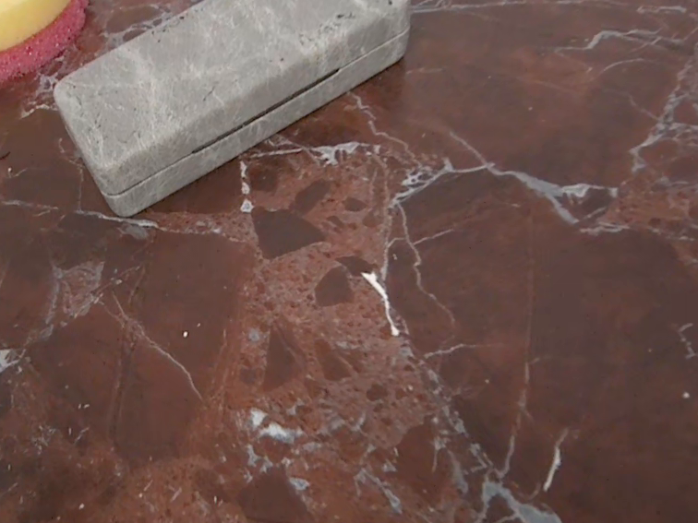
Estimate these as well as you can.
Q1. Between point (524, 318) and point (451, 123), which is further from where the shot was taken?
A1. point (451, 123)

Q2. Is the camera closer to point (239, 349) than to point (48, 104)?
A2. yep

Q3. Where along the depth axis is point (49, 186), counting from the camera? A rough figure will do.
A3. 278 mm

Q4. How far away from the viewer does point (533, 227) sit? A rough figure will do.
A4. 268 mm

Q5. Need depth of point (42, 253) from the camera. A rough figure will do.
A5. 259 mm

